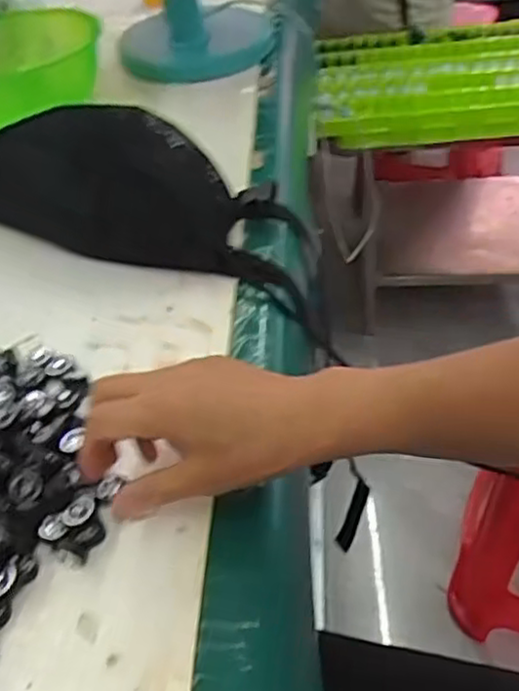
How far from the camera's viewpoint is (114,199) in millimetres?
587

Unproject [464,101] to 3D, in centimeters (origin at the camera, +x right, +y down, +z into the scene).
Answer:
(38.5, -45.4, 129.7)

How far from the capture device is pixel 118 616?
0.374m

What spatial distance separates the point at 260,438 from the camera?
14.44 inches

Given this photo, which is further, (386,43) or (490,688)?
(386,43)

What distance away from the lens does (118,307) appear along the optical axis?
0.561m

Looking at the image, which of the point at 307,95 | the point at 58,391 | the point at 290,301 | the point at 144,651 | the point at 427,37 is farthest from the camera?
the point at 427,37

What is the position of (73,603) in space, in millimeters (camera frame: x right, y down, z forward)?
(-100, 140, 382)

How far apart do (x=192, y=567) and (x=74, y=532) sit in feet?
0.238

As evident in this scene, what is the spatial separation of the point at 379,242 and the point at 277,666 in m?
1.573

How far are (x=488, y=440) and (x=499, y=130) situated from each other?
106.9 centimetres

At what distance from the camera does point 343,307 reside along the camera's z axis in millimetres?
1565

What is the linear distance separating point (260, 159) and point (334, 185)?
4.214 ft

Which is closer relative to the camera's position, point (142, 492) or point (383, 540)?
point (142, 492)

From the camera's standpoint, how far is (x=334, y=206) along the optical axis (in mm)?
2005

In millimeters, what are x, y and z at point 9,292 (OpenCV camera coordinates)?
(-205, -43, 588)

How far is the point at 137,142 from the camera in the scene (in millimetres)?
592

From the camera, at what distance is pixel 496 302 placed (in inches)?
62.35

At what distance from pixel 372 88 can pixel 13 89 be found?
84.7 cm

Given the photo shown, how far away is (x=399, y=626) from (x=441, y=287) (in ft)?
2.416

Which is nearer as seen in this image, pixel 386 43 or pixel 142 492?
pixel 142 492

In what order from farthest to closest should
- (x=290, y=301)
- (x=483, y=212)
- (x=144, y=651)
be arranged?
(x=483, y=212) > (x=290, y=301) > (x=144, y=651)

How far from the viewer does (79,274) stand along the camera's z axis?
599 millimetres
